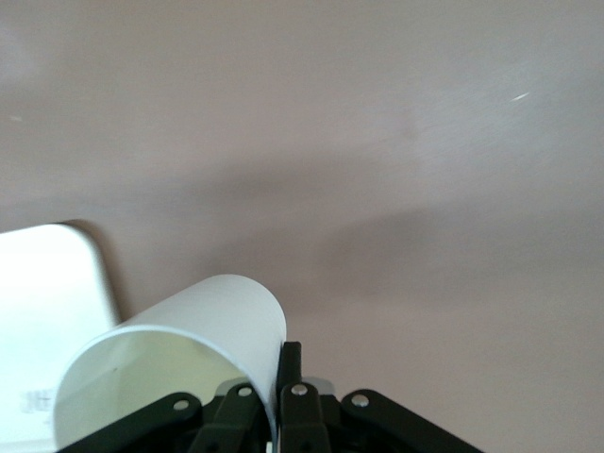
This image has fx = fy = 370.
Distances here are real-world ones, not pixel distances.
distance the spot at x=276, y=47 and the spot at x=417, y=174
Approximately 13.6 cm

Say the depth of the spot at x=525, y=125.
Approximately 24.8 cm

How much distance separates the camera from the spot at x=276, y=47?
Approximately 26.0 cm

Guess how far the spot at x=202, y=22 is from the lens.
Approximately 26.4 cm

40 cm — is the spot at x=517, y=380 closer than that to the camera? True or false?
True

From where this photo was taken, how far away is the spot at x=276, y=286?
Approximately 29.2 cm

